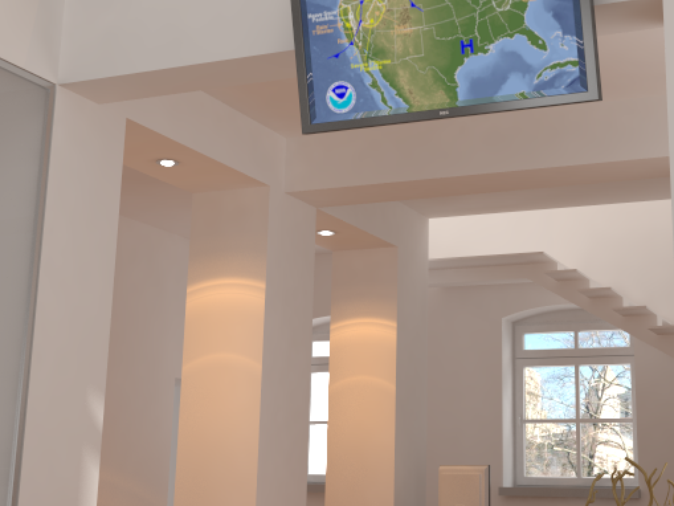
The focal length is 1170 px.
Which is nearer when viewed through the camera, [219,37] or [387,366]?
[219,37]

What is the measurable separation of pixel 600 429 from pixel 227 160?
22.9 feet

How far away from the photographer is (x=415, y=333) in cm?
1034

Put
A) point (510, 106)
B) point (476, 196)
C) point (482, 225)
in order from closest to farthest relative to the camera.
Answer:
point (510, 106), point (476, 196), point (482, 225)

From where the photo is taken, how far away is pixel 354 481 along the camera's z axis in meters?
9.90

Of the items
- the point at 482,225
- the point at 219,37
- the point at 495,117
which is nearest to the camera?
the point at 219,37

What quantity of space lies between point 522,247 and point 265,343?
4384 millimetres

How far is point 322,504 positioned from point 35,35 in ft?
23.6

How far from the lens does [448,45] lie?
16.6ft

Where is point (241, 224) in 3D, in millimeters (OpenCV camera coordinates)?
(-659, -200, 8205)

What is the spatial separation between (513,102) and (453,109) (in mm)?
271

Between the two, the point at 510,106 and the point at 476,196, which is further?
the point at 476,196

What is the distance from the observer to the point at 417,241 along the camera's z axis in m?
10.5

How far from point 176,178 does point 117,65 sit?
205 cm

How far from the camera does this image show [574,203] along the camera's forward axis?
33.0 feet

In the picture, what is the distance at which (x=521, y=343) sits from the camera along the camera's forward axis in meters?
11.8

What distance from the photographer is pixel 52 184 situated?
6115 millimetres

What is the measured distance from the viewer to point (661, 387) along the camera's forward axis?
10781 mm

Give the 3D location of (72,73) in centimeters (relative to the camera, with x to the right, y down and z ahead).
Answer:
(-138, -94, 615)

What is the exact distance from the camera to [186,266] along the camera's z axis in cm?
1195

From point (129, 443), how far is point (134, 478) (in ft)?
1.11

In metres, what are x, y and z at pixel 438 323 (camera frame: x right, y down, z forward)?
(1.03, 0.71, 11.89)
